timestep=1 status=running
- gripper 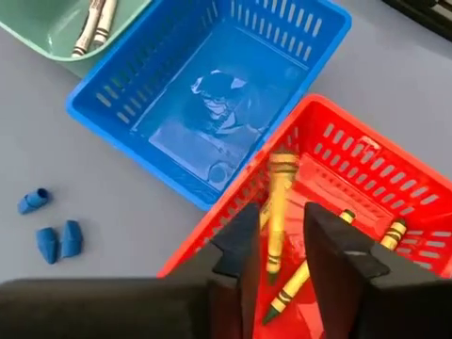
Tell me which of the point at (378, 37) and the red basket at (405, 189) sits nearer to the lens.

the red basket at (405, 189)

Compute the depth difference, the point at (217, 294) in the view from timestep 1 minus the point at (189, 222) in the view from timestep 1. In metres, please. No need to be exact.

-0.17 metres

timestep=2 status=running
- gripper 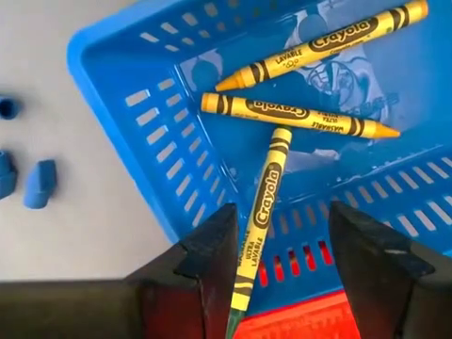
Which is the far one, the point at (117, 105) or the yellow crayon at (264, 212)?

the yellow crayon at (264, 212)

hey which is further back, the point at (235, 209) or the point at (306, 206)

the point at (306, 206)

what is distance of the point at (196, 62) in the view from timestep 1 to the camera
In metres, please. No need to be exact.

0.25 metres

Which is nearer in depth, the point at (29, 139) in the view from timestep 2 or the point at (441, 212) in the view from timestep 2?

the point at (441, 212) in the view from timestep 2

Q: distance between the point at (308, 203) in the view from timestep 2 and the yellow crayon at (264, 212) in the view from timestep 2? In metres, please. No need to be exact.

0.04 metres

